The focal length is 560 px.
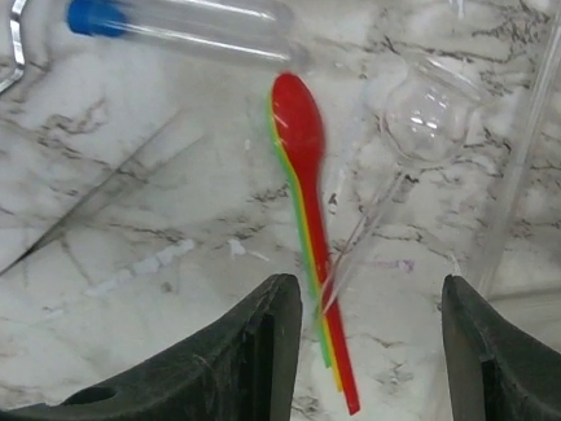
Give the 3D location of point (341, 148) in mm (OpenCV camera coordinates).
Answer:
(23, -23, 212)

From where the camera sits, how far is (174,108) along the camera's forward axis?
227 millimetres

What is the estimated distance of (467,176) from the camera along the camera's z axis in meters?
0.201

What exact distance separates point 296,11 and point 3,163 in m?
0.140

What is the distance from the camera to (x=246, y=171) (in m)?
0.226

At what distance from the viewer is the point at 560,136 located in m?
0.187

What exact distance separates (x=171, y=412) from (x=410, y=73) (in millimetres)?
159

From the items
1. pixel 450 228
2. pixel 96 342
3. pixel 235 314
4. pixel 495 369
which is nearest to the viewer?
pixel 495 369

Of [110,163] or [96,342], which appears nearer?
[110,163]

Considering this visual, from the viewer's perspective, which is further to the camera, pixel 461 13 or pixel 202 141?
pixel 202 141

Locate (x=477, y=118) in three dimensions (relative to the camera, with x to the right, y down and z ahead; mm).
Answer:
(71, -33, 194)

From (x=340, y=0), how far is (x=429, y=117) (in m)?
0.051

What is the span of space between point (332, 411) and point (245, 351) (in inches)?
6.65

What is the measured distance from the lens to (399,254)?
0.715ft

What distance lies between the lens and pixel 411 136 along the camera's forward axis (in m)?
0.203

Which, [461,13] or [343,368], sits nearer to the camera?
[461,13]

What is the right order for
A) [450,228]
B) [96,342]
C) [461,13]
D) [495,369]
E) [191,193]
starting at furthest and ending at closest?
[96,342], [191,193], [450,228], [461,13], [495,369]

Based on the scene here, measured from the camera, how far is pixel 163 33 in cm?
21.9

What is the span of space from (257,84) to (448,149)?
0.075 meters

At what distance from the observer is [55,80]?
0.782ft

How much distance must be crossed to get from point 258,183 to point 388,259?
0.194 ft

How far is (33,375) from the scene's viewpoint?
289 millimetres

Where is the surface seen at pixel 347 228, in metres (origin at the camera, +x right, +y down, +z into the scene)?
(0.027, 0.007, 0.221)
